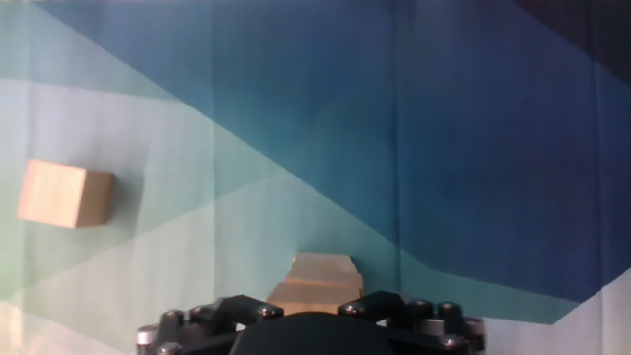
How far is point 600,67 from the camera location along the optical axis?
49.5cm

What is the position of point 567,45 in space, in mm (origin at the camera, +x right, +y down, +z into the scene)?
(277, -142, 498)

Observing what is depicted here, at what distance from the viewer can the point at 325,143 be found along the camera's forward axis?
49.9 centimetres

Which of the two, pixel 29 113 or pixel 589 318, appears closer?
pixel 589 318

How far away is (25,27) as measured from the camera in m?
0.52

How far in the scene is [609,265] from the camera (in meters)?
0.48

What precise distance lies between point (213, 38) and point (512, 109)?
0.34m

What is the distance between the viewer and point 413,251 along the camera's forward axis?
48.9 cm

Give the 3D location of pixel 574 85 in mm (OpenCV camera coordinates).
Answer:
(283, -97, 495)

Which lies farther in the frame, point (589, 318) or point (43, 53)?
point (43, 53)

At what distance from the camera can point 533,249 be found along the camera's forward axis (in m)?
0.49

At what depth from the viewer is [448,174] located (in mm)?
493

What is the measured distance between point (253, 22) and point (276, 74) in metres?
0.07

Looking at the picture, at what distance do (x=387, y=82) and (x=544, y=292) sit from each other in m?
0.28

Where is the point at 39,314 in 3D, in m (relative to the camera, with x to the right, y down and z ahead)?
(-0.310, 0.157, 0.497)

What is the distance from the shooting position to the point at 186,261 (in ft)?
1.63

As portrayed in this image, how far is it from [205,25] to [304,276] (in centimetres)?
32.4

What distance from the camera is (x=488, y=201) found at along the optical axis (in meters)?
0.49

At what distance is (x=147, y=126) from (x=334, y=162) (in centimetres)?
21.6

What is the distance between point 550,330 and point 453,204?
0.17 m
